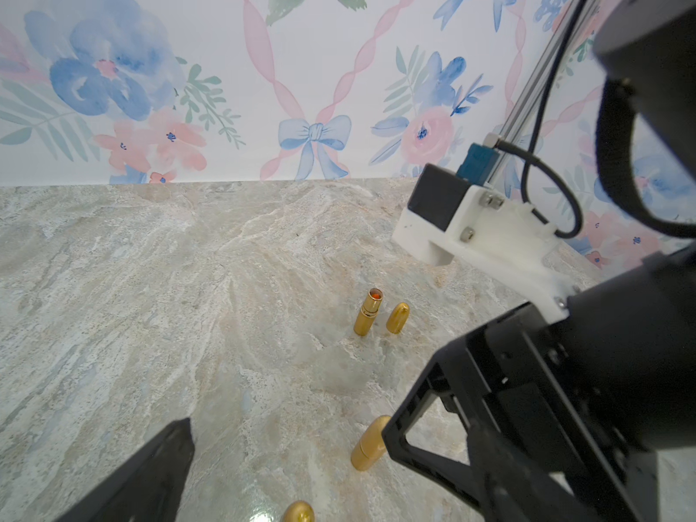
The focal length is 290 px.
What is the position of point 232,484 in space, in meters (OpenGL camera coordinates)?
(-0.088, -0.159, -0.216)

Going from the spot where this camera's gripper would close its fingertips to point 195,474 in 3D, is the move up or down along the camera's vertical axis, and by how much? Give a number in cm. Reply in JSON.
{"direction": "down", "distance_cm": 10.1}

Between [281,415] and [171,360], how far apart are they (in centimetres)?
11.5

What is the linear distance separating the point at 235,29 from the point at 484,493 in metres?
0.514

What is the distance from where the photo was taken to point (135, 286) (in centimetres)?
31.0

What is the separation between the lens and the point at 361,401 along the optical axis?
289mm

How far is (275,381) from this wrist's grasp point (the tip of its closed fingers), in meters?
0.204

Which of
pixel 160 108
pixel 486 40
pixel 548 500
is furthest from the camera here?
pixel 486 40

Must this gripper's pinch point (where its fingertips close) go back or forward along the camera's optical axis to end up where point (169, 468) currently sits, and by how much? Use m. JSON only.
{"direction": "back", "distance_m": 0.018}

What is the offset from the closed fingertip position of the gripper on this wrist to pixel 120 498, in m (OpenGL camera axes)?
(-0.043, 0.004, 0.036)

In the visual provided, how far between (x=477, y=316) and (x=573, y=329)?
0.311 meters

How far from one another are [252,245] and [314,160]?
249 mm

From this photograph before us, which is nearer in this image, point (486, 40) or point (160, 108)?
point (160, 108)

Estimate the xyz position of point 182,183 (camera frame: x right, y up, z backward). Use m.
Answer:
(-0.268, 0.118, -0.459)

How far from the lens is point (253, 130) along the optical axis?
489 millimetres

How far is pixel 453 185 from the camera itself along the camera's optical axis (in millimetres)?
148

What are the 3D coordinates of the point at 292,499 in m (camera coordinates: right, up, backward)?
(-0.043, -0.172, -0.221)

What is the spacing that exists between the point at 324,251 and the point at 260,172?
8.61 inches

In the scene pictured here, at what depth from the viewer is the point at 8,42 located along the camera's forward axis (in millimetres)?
307

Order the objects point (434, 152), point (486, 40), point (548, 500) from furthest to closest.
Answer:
point (434, 152) > point (486, 40) > point (548, 500)

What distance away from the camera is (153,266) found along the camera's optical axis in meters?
0.334

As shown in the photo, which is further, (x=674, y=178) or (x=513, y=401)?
(x=674, y=178)

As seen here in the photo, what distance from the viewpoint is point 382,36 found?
0.490 metres

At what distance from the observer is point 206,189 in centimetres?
46.2

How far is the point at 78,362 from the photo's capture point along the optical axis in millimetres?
244

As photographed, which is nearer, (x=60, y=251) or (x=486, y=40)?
(x=60, y=251)

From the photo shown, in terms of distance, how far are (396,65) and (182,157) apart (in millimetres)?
399
